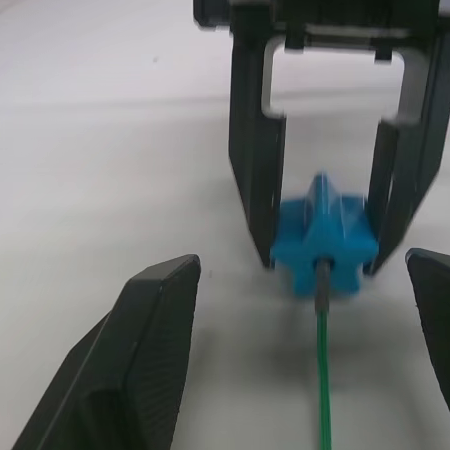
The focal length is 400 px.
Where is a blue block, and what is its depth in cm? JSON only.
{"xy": [323, 225], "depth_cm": 11.7}
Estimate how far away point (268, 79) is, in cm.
11.3
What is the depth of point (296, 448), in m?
0.099
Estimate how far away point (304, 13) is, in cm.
9.0
